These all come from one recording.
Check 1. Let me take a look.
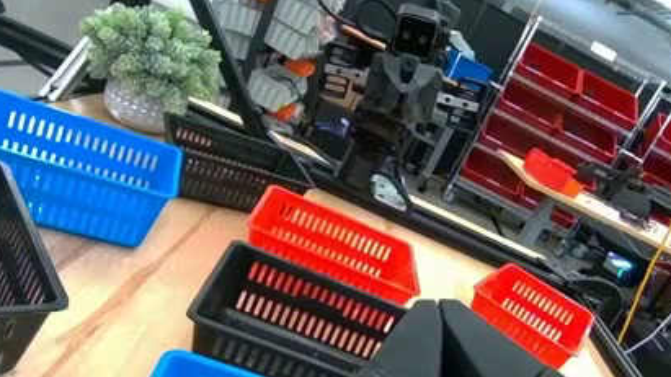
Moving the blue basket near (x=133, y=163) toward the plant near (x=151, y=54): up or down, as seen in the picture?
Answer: up
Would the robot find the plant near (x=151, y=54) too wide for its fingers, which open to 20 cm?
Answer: no
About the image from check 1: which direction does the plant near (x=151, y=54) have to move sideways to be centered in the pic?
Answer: right
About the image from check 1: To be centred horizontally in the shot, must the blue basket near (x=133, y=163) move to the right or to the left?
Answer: right
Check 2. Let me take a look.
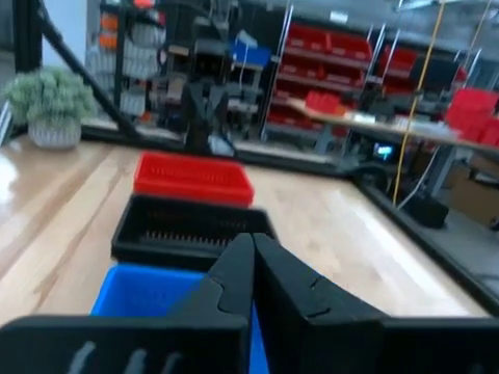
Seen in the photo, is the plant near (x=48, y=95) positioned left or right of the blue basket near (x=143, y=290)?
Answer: left
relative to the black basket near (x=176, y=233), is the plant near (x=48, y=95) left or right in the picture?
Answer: left
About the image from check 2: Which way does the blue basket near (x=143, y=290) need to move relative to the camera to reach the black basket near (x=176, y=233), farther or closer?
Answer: farther
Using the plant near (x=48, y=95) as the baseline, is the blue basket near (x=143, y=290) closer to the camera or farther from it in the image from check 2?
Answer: closer
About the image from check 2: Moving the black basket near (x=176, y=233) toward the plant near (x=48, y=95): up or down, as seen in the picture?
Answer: up
